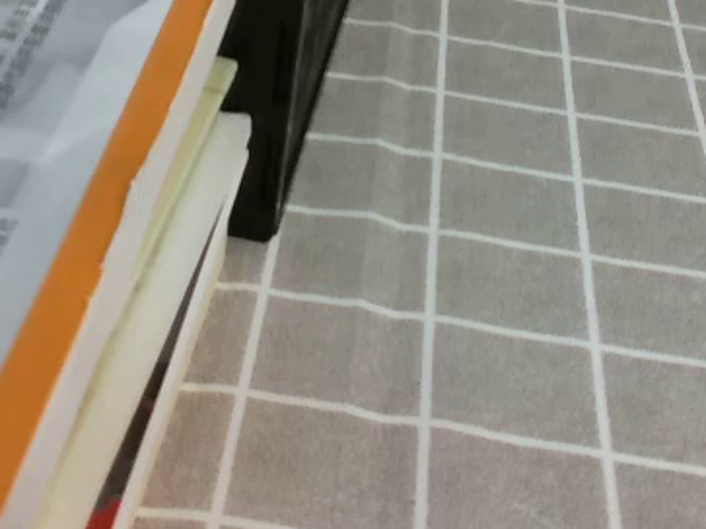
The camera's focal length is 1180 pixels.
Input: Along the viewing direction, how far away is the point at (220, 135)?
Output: Roughly 307 mm
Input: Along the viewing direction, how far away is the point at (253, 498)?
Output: Roughly 288 mm
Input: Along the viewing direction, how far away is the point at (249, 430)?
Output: Roughly 302 mm
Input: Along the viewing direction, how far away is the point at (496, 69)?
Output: Roughly 439 mm
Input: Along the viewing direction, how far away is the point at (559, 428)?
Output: Roughly 319 mm
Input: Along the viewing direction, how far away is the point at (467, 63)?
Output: Roughly 438 mm
